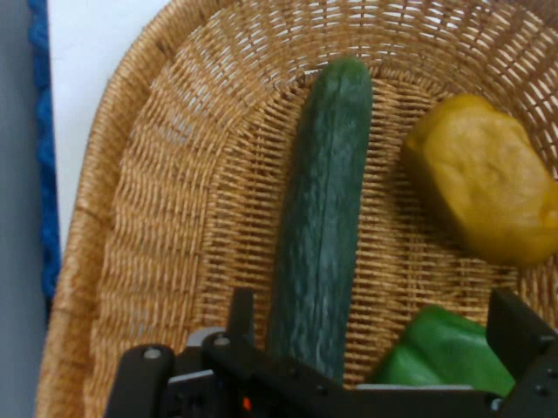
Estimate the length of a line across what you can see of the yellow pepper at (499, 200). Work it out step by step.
True size ≈ 9.0 cm
Endpoints: (433, 108), (543, 261)
Size in the image = sqrt((543 - 433)^2 + (261 - 108)^2) = 188 px
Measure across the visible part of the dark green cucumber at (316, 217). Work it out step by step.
True size ≈ 3.7 cm
Endpoints: (282, 214), (358, 222)
Size in the image = sqrt((358 - 282)^2 + (222 - 214)^2) = 76 px
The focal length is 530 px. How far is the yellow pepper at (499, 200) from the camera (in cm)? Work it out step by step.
Distance = focal length * true size / size in the image = 530 * 9.0 / 188 = 25.4 cm
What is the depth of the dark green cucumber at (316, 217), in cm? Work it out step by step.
Distance = focal length * true size / size in the image = 530 * 3.7 / 76 = 25.8 cm
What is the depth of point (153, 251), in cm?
28.4
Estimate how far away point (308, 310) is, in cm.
22.4
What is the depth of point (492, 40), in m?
0.291
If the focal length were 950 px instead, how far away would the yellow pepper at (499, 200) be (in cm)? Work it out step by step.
Distance = focal length * true size / size in the image = 950 * 9.0 / 188 = 45.5 cm
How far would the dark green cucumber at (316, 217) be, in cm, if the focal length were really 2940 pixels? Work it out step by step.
Distance = focal length * true size / size in the image = 2940 * 3.7 / 76 = 143.1 cm
